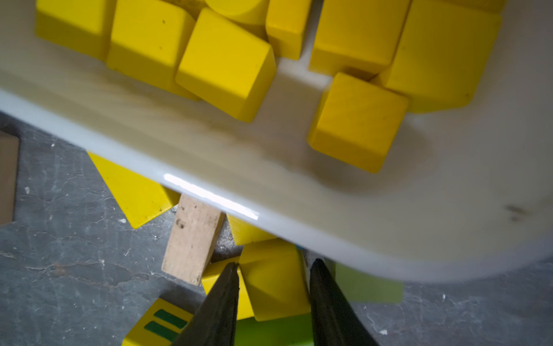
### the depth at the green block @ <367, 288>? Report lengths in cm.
8.8 centimetres

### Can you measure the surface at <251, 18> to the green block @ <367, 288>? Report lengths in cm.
11.9 centimetres

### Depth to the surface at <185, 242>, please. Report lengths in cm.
11.2 centimetres

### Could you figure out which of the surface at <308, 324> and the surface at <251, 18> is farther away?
The surface at <308, 324>

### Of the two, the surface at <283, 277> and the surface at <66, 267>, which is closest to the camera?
The surface at <283, 277>

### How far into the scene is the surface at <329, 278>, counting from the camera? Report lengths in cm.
8.2 centimetres

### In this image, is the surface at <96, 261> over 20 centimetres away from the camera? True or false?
False

